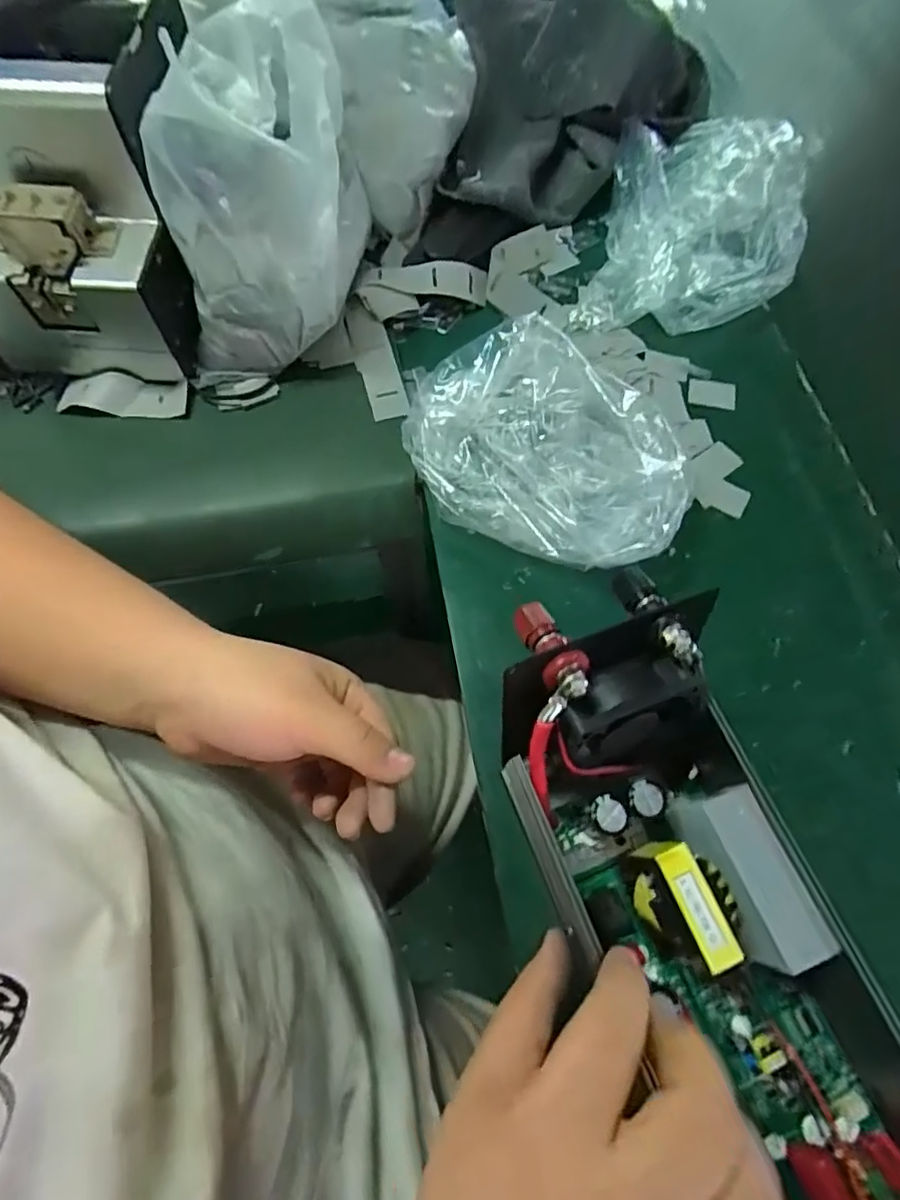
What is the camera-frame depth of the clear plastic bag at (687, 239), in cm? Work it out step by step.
Edges: (570, 327), (802, 137)
True size across the line of sight ≈ 21.9 cm
Size in pixels = √((802 - 570)² + (327 - 137)²) = 300 px
Focal length ≈ 590 px
Depth = focal length · true size / size in pixels = 590 · 21.9 / 300 = 43.1 cm
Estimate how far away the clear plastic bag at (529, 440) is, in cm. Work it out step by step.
Edges: (432, 369), (664, 550)
True size across the line of sight ≈ 18.4 cm
Size in pixels = √((664 - 432)² + (550 - 369)²) = 294 px
Depth = focal length · true size / size in pixels = 590 · 18.4 / 294 = 36.9 cm
